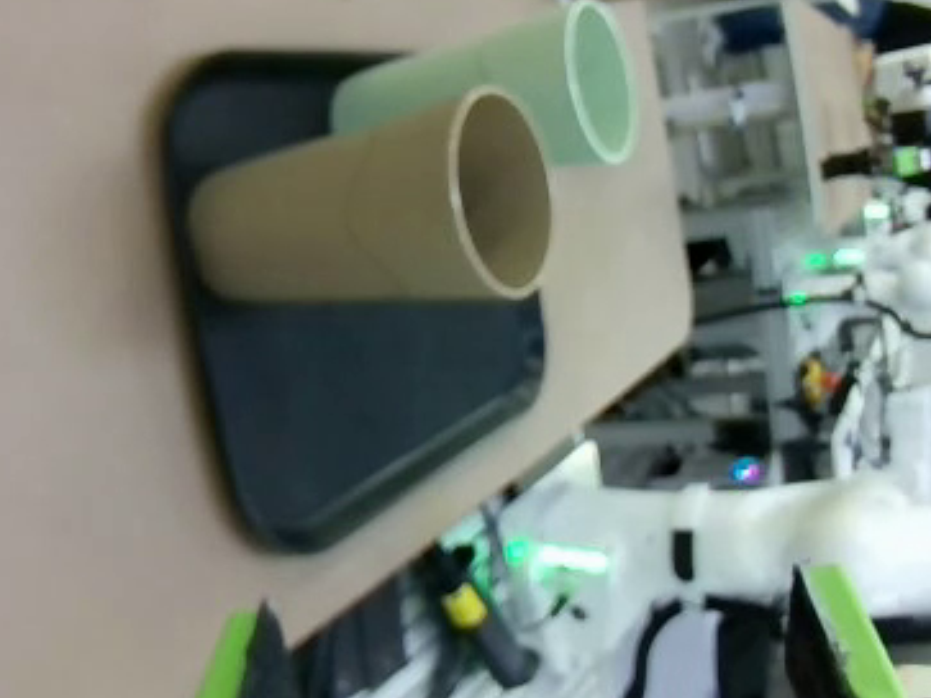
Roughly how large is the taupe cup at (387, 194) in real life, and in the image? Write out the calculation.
True span ~ 16.8 cm
Opposite edges: (190, 197), (549, 193)
Span in the image = sqrt((549 - 190)**2 + (197 - 193)**2) = 359 px
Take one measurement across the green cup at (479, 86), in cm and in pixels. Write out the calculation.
True span ~ 17.0 cm
Opposite edges: (335, 93), (632, 79)
Span in the image = sqrt((632 - 335)**2 + (93 - 79)**2) = 297 px
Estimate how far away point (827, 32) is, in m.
2.438
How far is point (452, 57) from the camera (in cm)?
49.1
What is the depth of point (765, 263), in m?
2.286
